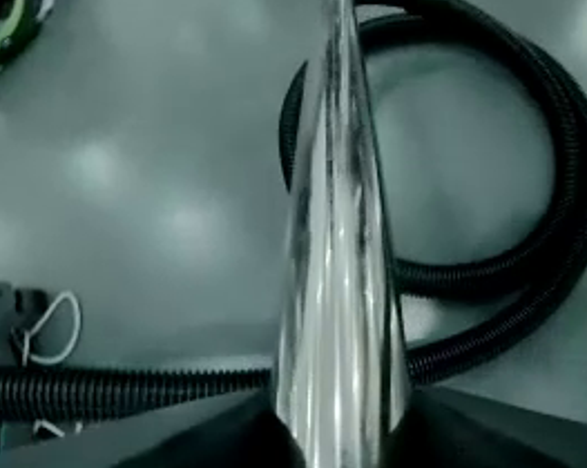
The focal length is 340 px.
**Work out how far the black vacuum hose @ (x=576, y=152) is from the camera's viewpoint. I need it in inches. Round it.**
14 in

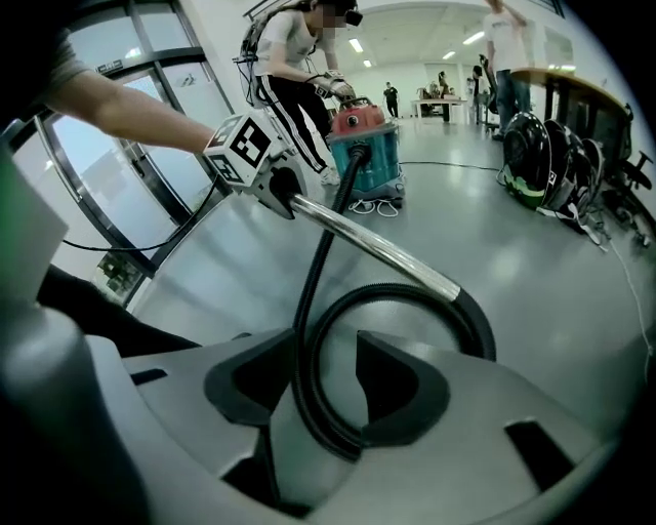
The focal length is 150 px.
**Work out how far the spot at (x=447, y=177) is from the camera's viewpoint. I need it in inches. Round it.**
28 in

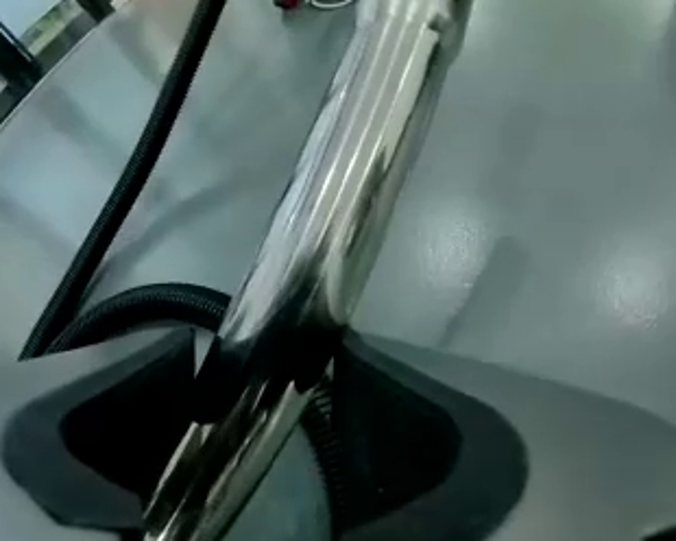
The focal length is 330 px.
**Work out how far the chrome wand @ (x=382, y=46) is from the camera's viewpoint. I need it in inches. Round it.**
3 in

